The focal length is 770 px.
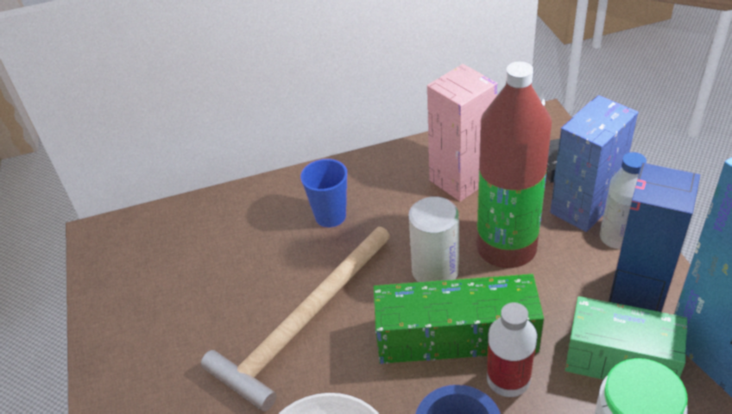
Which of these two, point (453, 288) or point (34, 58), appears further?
point (34, 58)

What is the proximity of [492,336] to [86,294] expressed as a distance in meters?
0.601

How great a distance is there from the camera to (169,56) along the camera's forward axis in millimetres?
1226

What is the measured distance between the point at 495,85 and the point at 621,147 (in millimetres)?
196

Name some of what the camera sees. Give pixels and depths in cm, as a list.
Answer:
- box (653, 236): 91.6 cm
- bottle (620, 199): 103.9 cm

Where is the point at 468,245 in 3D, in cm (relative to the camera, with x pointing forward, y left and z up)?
(113.0, -15.1, -5.7)

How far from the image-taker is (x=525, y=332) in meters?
0.879

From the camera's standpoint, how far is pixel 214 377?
3.292 feet

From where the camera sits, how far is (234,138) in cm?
137.0

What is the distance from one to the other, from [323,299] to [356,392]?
0.477 feet

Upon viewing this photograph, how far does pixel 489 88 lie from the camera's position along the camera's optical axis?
1.086 metres

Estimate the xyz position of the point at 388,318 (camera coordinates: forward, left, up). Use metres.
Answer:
(0.957, -0.029, -0.140)

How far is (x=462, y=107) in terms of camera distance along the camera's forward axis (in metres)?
1.067

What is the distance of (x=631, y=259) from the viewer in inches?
37.65

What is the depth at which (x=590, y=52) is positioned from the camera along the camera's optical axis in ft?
8.802

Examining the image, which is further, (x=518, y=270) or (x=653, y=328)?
(x=518, y=270)

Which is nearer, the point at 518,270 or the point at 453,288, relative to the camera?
the point at 453,288

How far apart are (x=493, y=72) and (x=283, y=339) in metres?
0.696
